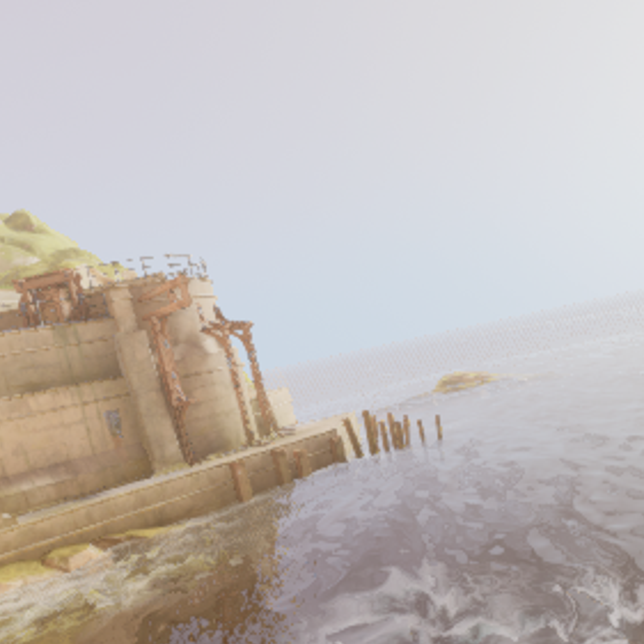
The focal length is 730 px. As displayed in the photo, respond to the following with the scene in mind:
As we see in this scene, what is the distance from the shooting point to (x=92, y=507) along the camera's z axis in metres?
24.1

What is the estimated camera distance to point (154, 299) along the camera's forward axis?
2961 centimetres

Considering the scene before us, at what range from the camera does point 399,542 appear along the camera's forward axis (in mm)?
19543

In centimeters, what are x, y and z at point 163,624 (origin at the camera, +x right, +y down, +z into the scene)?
(-340, 679, 1667)

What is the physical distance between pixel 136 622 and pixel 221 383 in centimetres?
1365

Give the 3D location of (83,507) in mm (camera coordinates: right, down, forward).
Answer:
(-7122, 5871, 23952)

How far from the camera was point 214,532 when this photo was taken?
2565 cm

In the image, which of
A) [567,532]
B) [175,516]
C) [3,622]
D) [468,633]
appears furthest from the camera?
[175,516]

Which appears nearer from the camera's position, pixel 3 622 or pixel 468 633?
pixel 468 633

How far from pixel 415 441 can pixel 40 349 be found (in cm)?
1859

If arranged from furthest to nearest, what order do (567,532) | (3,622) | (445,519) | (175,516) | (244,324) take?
(244,324), (175,516), (445,519), (3,622), (567,532)

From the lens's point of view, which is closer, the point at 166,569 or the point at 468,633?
the point at 468,633

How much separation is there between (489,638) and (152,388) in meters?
18.9

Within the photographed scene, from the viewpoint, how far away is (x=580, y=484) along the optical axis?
2060 cm

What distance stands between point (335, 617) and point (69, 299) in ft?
56.7

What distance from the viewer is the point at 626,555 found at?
1403cm

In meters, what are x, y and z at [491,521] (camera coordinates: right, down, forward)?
(4.66, 5.52, 19.21)

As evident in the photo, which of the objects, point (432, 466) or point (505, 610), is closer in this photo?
point (505, 610)

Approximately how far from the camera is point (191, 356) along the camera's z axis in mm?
29501

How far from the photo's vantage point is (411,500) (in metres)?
24.2

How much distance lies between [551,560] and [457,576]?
2116mm

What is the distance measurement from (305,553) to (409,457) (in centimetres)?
964

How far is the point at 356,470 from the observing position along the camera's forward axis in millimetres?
31990
